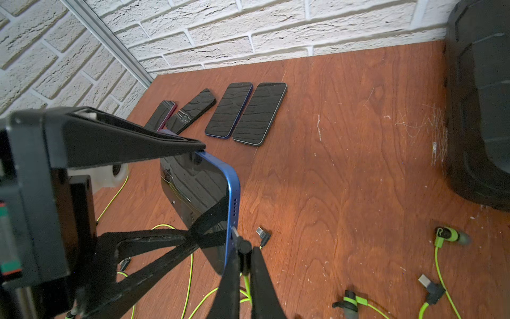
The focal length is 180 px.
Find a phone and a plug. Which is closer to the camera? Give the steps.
Phone: at (227, 113), depth: about 40.1 cm
Plug: at (434, 288), depth: about 16.6 cm
Comparison: 16.6 < 40.1
Closer: plug
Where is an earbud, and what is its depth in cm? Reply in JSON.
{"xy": [445, 233], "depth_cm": 17.7}
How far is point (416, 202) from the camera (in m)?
0.206
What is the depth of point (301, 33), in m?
0.373
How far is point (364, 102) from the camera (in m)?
0.293
